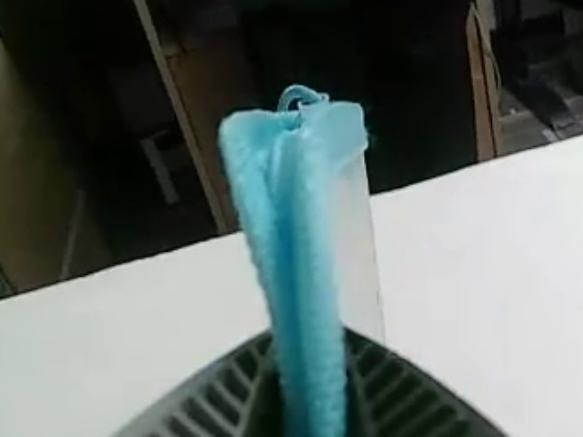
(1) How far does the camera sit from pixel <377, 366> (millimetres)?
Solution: 123 millimetres or so.
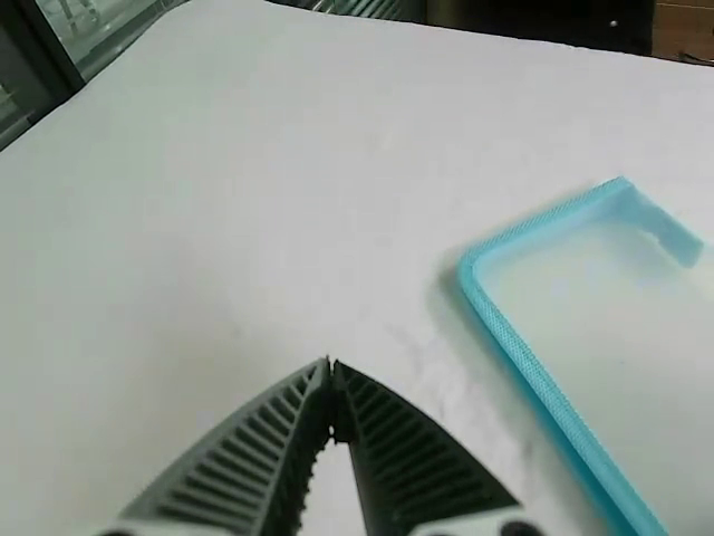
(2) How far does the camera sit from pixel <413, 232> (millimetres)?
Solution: 314 millimetres or so.
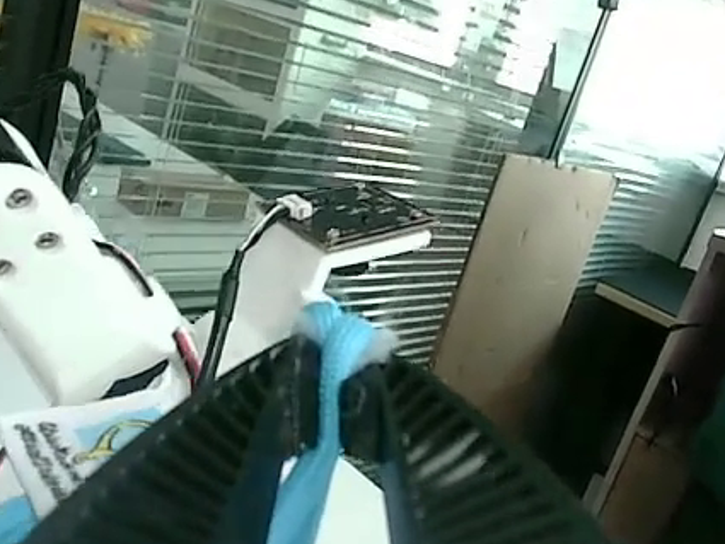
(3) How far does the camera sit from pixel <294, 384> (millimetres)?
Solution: 124 millimetres or so.
